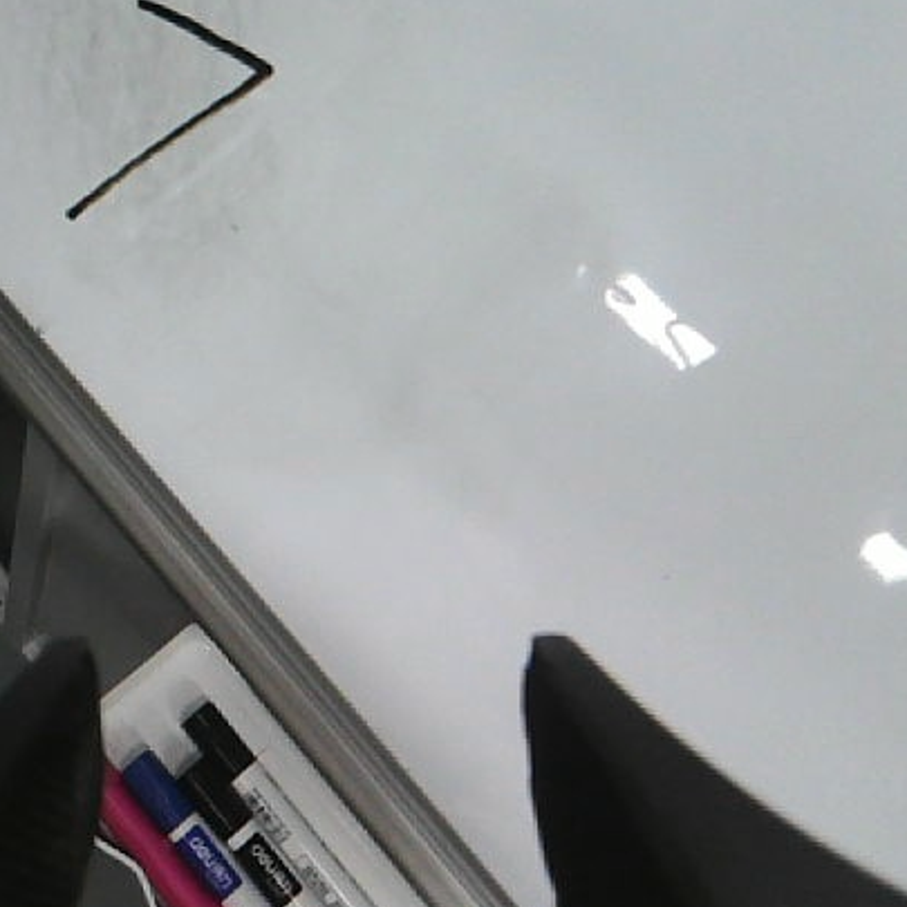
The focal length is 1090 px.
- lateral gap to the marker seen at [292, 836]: 0.012 m to the left
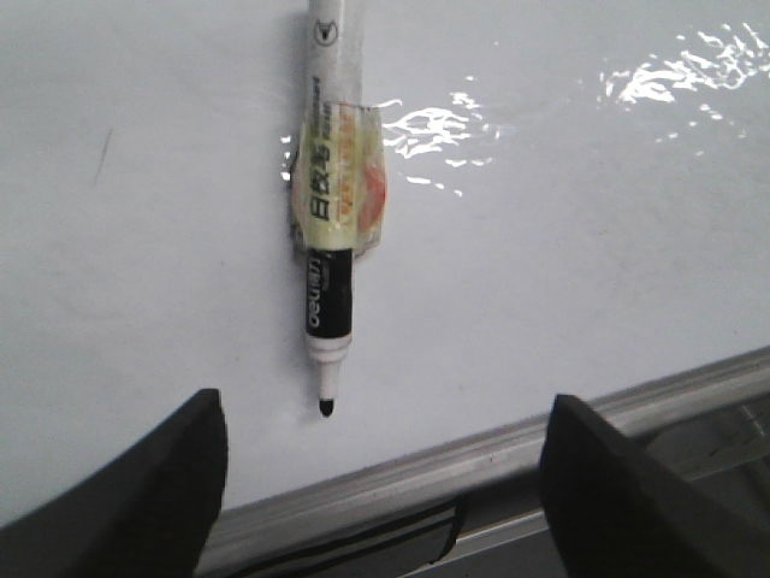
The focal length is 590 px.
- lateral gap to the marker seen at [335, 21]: 0.012 m to the left
